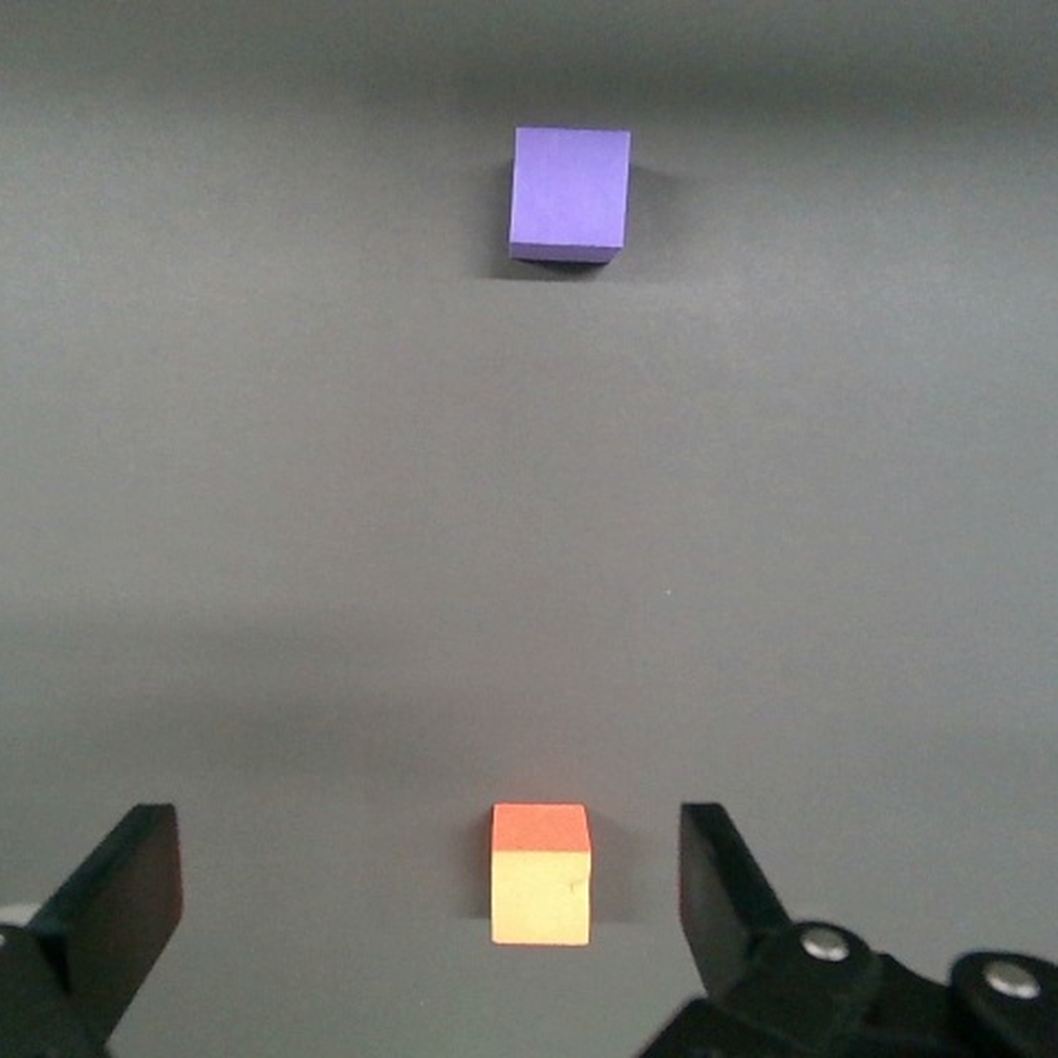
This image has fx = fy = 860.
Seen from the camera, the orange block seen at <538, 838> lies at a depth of 53.7 cm.
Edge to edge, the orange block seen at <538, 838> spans 5.9 cm.
